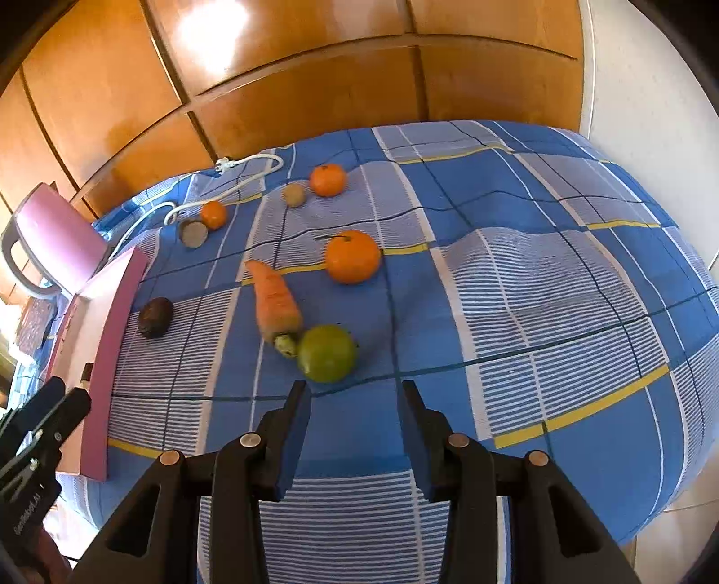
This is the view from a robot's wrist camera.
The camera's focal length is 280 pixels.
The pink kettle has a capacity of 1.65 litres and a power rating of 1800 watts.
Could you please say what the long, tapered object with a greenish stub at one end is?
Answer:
It is a carrot.
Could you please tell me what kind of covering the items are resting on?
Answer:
They are resting on a blue checked cloth with white and yellow stripes.
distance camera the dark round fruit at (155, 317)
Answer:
0.206 m.
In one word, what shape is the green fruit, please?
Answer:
Round
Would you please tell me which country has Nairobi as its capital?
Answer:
Kenya
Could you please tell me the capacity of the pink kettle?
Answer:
1.65 litres
